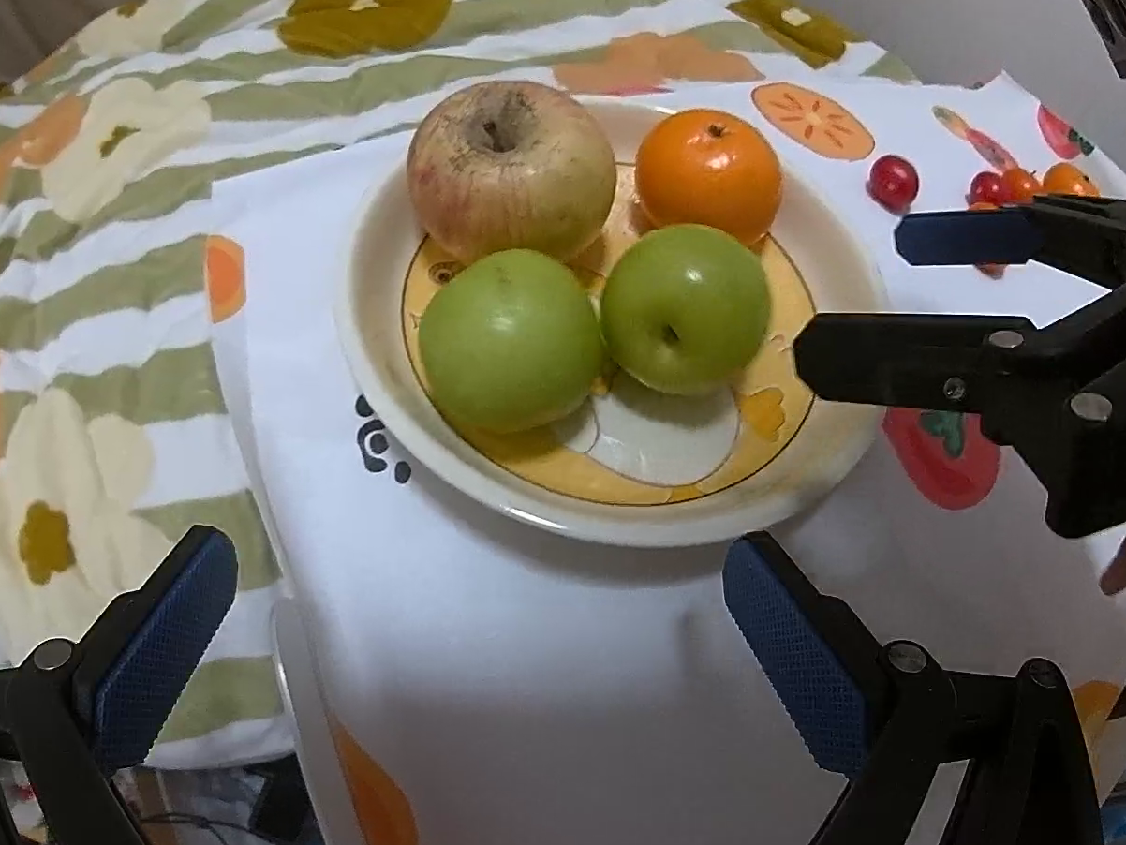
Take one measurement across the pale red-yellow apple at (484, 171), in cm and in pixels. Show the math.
Actual size ≈ 6.8 cm
Edge pixels: (406, 173), (615, 169)
Apparent size = √((615 - 406)² + (173 - 169)²) = 209 px
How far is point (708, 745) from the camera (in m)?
0.130
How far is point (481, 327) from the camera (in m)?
0.152
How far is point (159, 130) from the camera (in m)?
0.588
